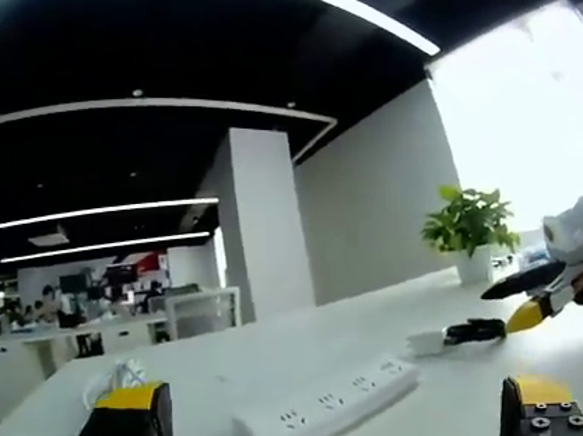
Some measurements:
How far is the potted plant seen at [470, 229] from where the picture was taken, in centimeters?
Close to 85.4 cm.
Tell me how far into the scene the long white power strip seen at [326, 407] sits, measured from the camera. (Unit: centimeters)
23.2 cm from the camera.
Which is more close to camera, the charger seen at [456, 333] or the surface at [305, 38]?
That's the charger seen at [456, 333].
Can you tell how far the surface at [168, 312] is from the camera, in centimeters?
Somewhere near 141.6 cm.
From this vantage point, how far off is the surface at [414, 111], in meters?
About 2.611 m from the camera.
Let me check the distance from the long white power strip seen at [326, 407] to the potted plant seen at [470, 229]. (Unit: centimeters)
roughly 85.1 cm
